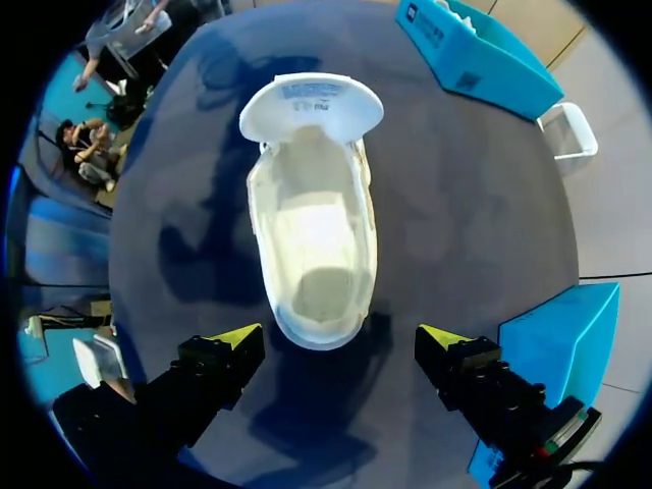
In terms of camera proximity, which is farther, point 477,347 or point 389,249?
point 389,249

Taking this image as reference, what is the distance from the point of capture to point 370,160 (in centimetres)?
25.2

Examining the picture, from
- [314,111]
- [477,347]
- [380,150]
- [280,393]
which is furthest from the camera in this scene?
[380,150]

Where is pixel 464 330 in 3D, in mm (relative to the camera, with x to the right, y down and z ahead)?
(162, 105, 234)

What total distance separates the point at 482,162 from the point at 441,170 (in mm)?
90

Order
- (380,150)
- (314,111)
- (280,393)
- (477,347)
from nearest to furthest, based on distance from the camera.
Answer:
(477,347), (314,111), (280,393), (380,150)

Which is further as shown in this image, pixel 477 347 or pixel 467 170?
pixel 467 170

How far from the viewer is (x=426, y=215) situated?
0.812ft

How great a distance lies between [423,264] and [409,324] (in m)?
0.07

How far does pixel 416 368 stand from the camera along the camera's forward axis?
227 mm

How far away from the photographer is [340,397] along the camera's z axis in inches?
8.64

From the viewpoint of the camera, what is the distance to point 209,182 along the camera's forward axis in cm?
23.9

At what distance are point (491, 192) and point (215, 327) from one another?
426mm

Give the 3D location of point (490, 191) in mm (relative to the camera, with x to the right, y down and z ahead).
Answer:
(226, -90, 258)

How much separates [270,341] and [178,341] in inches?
5.68

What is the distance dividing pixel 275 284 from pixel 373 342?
0.472ft

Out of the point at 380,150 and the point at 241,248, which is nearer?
the point at 241,248

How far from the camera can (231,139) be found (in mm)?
248

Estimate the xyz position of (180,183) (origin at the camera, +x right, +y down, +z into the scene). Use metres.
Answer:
(-0.232, -0.097, 0.237)

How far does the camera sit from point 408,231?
244 mm

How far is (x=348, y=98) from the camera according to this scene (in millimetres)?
92

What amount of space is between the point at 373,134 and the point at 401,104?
87 mm

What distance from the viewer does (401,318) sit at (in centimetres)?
23.3
